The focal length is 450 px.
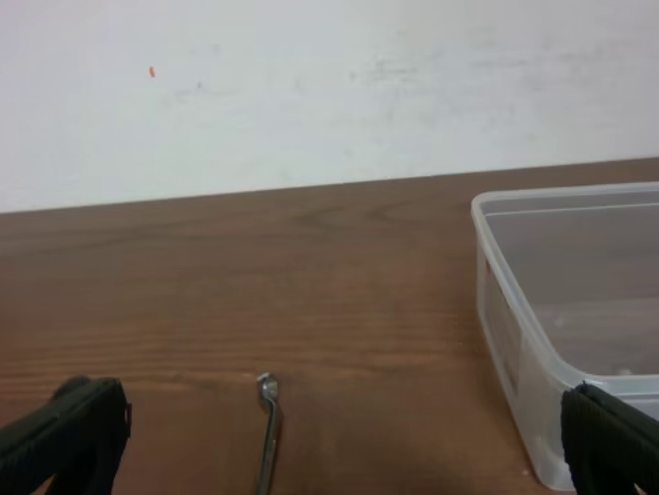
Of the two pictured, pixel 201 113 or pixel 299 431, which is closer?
pixel 299 431

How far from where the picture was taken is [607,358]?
0.307 metres

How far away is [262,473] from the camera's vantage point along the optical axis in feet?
0.867

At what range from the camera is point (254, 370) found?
0.338m

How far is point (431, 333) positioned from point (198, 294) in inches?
8.70

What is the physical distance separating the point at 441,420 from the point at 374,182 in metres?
0.390

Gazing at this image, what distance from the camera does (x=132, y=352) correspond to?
1.210ft

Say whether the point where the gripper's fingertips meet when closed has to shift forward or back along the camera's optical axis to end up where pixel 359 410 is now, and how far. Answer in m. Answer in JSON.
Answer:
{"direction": "forward", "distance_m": 0.202}

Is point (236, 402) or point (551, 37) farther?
point (551, 37)

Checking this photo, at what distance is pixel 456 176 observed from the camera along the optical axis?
0.608 metres

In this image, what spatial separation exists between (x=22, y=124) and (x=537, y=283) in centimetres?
63.5

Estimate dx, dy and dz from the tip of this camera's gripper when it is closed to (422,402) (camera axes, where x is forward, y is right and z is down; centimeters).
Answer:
(20.2, 6.0, 7.0)

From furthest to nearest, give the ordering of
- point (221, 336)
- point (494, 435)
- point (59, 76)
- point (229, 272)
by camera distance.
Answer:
point (59, 76)
point (229, 272)
point (221, 336)
point (494, 435)

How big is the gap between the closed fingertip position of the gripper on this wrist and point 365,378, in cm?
23.4

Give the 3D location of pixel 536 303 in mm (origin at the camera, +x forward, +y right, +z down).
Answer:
(363, 172, 46)

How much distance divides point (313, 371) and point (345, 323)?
57 mm

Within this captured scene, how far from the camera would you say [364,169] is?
60.2 centimetres

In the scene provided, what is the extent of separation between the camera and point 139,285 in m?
0.454

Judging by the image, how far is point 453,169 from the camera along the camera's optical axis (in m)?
0.601

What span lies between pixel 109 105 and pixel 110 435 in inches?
22.51

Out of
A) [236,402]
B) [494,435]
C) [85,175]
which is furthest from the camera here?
[85,175]

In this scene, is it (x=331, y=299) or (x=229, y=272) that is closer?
(x=331, y=299)

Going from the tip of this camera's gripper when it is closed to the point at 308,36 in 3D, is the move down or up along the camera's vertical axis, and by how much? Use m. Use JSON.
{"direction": "up", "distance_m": 0.278}

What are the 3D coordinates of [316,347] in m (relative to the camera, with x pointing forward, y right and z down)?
(0.353, -0.010, 0.079)

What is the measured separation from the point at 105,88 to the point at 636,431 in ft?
2.060

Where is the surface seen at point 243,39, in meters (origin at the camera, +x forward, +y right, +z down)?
(0.522, -0.100, -0.242)

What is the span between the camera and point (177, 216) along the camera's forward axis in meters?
0.583
